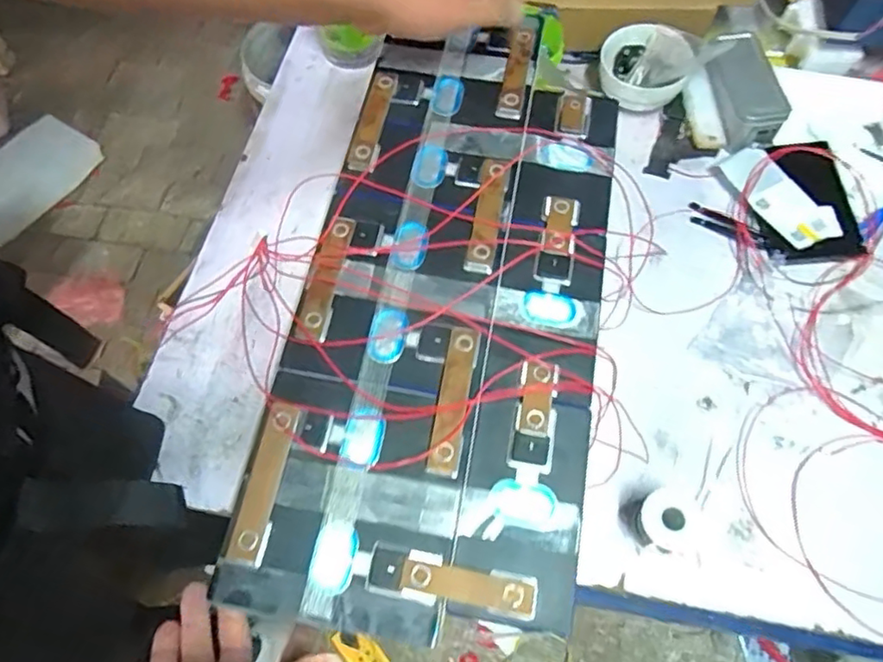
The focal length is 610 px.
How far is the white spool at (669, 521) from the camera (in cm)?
56.0
